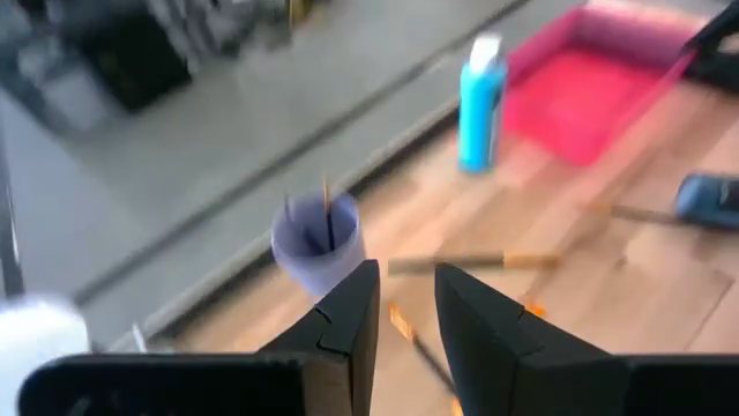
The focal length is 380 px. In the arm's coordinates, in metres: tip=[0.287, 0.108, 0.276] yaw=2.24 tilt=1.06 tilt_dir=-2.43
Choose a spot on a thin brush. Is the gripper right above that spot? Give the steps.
Thin brush: at (506, 260)
Where the gripper would land: below the image
Offset right in the image ≈ 0.114 m
Offset up in the image ≈ 0.171 m
Image right, in the arm's axes = (cos(yaw), sin(yaw)) = (cos(2.24), sin(2.24)) = (-0.620, 0.784)
Image up, in the arm's axes = (-sin(yaw), cos(yaw)) = (-0.784, -0.620)
Move = offset right * image right + offset up * image up = 0.114 * (-0.620, 0.784) + 0.171 * (-0.784, -0.620) = (-0.205, -0.017) m
New position = tip + move = (0.287, 0.108) + (-0.205, -0.017) = (0.082, 0.091) m
Distance to move = sqrt((-0.205)^2 + (-0.017)^2) = 0.206 m
Lined up (within 0.02 m)? 0.206 >= 0.02, so no
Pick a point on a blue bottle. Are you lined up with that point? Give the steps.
Blue bottle: at (483, 71)
Where the gripper would land: below the image
Offset right in the image ≈ 0.097 m
Offset up in the image ≈ 0.312 m
Image right, in the arm's axes = (cos(yaw), sin(yaw)) = (cos(2.24), sin(2.24)) = (-0.620, 0.784)
Image up, in the arm's axes = (-sin(yaw), cos(yaw)) = (-0.784, -0.620)
Move = offset right * image right + offset up * image up = 0.097 * (-0.620, 0.784) + 0.312 * (-0.784, -0.620) = (-0.305, -0.117) m
New position = tip + move = (0.287, 0.108) + (-0.305, -0.117) = (-0.018, -0.009) m
Distance to move = sqrt((-0.305)^2 + (-0.117)^2) = 0.327 m
Lined up (within 0.02 m)? 0.327 >= 0.02, so no
